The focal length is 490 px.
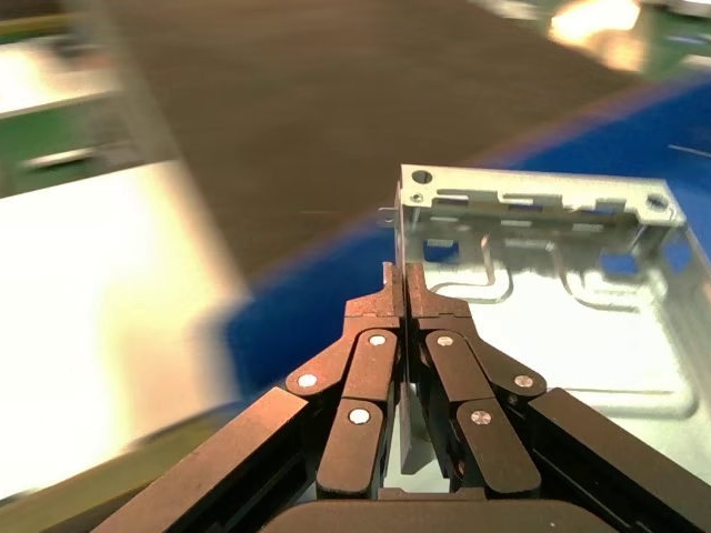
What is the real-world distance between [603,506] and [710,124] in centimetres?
48.1

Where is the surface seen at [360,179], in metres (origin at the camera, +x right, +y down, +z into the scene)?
(0.006, -0.095, 0.531)

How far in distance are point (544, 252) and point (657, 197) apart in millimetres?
49

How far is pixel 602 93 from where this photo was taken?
26.88 inches

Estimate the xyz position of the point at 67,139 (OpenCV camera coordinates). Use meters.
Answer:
(-1.363, -0.603, 2.330)

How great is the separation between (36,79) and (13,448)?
3.670ft

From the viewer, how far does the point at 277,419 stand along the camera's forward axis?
0.293 feet

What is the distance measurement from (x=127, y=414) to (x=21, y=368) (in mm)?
169

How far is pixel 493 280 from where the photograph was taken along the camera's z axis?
0.184 m

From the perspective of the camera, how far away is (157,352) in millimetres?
644

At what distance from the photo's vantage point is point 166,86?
0.692m

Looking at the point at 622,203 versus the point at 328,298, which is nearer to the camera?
the point at 622,203

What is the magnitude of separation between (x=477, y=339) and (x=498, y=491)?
1.86 inches

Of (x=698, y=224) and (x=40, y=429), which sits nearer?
(x=698, y=224)

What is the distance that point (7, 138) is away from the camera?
2.364 metres

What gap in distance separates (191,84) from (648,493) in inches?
29.28

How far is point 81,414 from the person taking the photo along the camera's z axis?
58.0cm

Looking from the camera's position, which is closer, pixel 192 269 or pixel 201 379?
pixel 201 379

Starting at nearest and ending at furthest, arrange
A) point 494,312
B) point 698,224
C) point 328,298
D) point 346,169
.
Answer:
point 494,312
point 328,298
point 698,224
point 346,169

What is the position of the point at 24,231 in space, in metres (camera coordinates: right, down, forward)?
(-0.544, -0.058, 0.811)

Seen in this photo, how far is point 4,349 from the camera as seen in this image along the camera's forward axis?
0.647 meters

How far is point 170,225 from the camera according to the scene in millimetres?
825

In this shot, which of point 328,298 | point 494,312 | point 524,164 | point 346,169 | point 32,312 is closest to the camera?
point 494,312
